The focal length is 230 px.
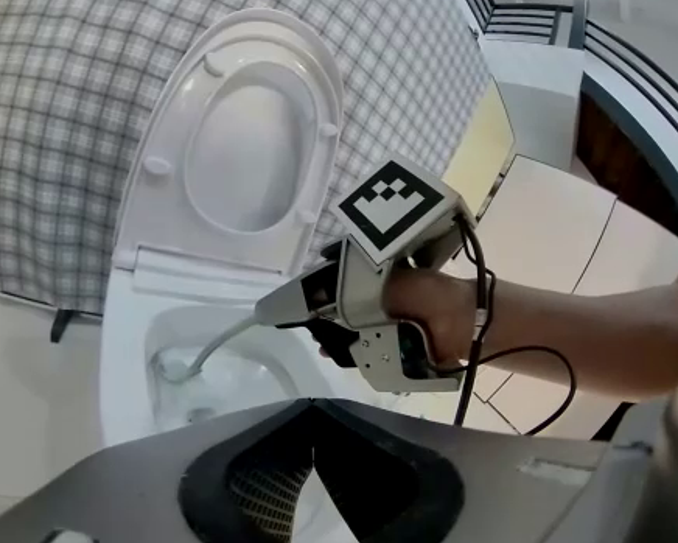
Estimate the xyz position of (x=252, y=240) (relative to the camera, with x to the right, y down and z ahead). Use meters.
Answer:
(-0.168, -0.062, 0.436)

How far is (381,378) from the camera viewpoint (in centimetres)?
15.6

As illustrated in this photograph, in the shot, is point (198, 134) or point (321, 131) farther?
point (321, 131)

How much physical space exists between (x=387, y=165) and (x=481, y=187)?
175.2 centimetres

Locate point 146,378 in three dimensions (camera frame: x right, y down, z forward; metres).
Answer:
(-0.211, 0.123, 0.196)

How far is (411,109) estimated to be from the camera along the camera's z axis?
844mm

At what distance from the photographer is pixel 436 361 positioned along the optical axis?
15.5 centimetres

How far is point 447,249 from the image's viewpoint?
0.184 metres

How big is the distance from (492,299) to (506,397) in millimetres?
1928

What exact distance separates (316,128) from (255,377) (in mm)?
536

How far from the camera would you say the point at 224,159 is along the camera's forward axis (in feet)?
1.283

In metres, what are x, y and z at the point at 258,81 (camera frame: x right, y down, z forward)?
(-0.143, -0.372, 0.366)

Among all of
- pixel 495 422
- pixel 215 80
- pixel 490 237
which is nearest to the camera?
pixel 215 80

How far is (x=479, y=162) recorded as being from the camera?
1.358 metres

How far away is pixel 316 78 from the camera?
0.387 metres

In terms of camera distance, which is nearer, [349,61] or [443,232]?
[443,232]

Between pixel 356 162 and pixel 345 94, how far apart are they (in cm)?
24.2

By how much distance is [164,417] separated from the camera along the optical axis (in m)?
0.294

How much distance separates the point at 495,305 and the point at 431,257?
2.39 inches

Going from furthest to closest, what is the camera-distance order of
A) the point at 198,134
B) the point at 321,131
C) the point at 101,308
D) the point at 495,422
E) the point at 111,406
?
the point at 495,422
the point at 101,308
the point at 321,131
the point at 198,134
the point at 111,406

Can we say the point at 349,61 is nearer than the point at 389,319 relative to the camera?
No

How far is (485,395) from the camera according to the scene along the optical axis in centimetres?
151.6

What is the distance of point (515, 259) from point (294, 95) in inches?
72.80
